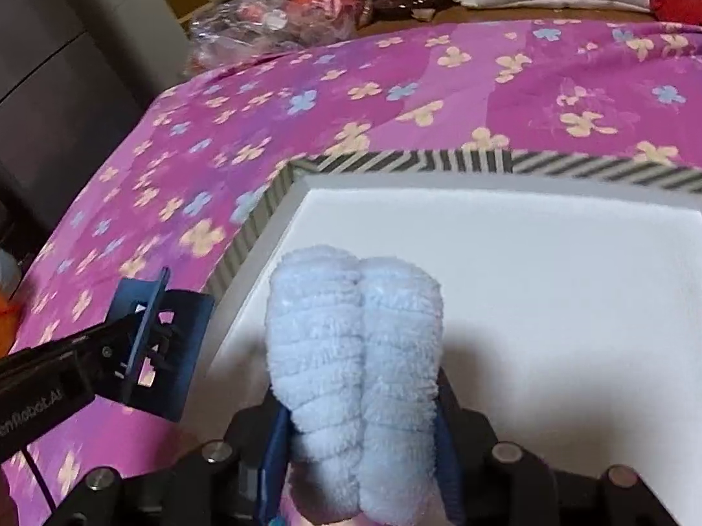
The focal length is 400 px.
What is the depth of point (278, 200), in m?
0.315
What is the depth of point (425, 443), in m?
0.091
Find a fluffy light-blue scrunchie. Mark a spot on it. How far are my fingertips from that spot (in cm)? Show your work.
Where the fingertips would meet: at (358, 384), depth ≈ 12.9 cm
Fluffy light-blue scrunchie: at (357, 363), depth ≈ 9.4 cm
Ahead = object depth - fingertip depth = 9.4 - 12.9 = -3.5 cm
Right of the fingertips ≈ 0.0 cm
Down from the fingertips ≈ -1.5 cm
Total distance = √(ahead² + right² + down²) = √((-3.5)² + 0.0² + (-1.5)²) = 3.8 cm
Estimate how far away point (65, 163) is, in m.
1.024
